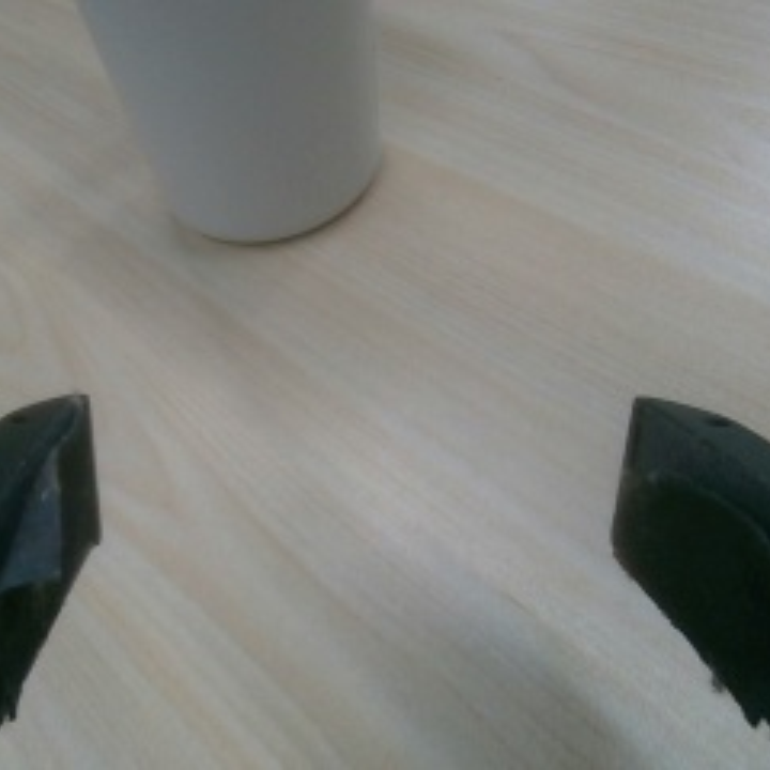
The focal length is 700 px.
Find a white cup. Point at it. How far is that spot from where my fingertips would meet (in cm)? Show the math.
Where the fingertips would meet: pixel (345, 425), depth ≈ 11.2 cm
White cup: pixel (242, 75), depth ≈ 15.9 cm
Forward = object depth − fingertip depth = 15.9 − 11.2 = 4.7 cm
Right of the fingertips ≈ -2.0 cm
Down from the fingertips ≈ -7.7 cm
Total distance = √(forward² + right² + down²) = √(4.7² + (-2.0)² + (-7.7)²) = 9.2 cm
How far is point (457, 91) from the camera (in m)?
0.23
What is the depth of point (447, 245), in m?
0.19
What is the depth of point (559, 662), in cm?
12.8
